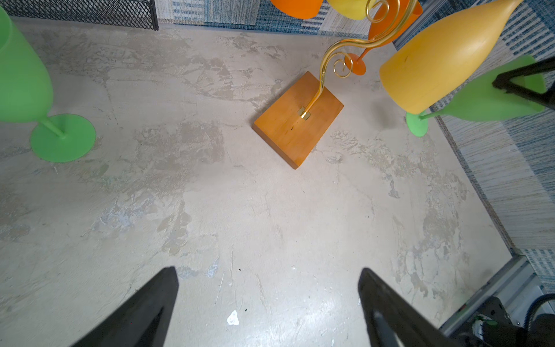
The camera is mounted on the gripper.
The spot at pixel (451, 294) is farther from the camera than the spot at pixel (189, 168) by 0.085 meters.
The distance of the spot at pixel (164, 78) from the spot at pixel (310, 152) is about 0.321 meters.
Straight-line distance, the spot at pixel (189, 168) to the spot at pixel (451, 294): 0.594 meters.
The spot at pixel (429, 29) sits 0.228 meters from the camera.
